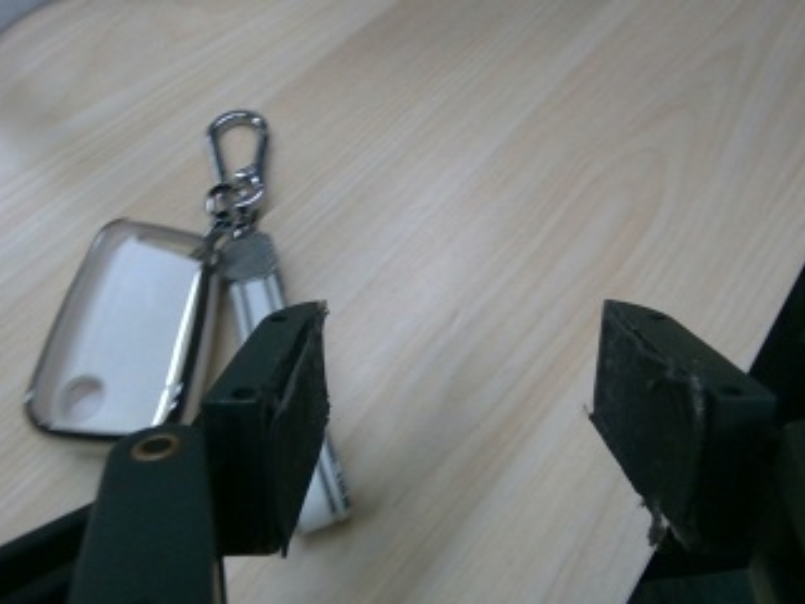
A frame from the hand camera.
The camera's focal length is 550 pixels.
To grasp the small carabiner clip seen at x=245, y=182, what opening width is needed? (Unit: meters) Best guess: 0.018 meters.
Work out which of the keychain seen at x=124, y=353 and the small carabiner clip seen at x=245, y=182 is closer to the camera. The keychain sits closer.
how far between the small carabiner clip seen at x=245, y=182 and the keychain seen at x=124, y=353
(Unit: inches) About 2.7 inches, straight-line.
